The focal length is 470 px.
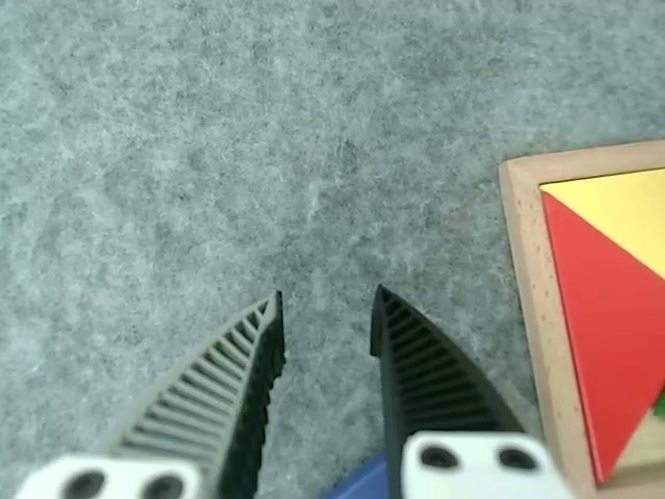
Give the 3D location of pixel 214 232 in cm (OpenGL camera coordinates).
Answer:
(-3.5, 0.4, -15.4)

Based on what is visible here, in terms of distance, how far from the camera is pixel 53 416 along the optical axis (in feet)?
0.481

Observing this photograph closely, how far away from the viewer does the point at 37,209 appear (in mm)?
152

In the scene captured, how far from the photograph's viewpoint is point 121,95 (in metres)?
0.158

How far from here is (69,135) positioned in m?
0.156

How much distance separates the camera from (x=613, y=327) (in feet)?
0.485

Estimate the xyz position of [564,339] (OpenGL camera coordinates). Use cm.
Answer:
(7.7, -3.0, -15.1)

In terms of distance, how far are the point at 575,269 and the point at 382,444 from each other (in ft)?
0.269

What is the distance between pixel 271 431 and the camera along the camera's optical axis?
0.490 ft

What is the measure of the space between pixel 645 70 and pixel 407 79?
0.086 metres

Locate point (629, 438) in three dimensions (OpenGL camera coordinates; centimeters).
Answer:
(9.5, -5.9, -14.5)

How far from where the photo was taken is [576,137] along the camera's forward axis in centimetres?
16.4

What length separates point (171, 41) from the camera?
162mm

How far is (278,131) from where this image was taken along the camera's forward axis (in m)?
0.159

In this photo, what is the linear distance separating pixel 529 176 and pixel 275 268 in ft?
0.287

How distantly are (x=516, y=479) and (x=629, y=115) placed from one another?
0.148 m

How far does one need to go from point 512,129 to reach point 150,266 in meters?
0.130
